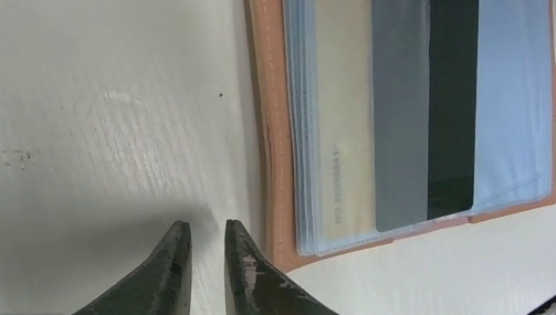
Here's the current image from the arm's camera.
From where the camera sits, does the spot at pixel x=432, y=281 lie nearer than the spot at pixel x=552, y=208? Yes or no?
yes
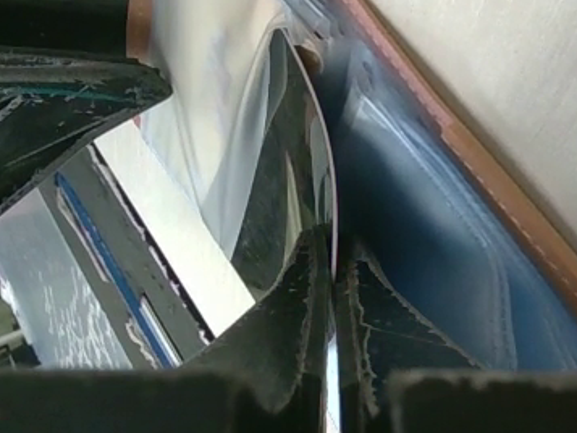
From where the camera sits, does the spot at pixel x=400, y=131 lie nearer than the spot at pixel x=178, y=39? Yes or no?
yes
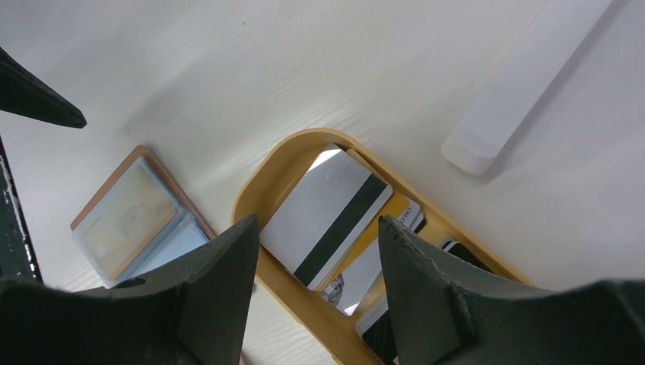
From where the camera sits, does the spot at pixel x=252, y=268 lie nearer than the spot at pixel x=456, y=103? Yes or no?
yes
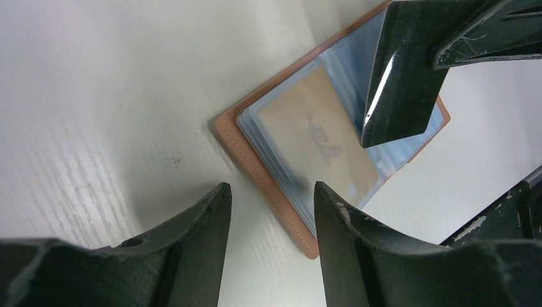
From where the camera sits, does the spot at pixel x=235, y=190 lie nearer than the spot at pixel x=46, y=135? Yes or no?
no
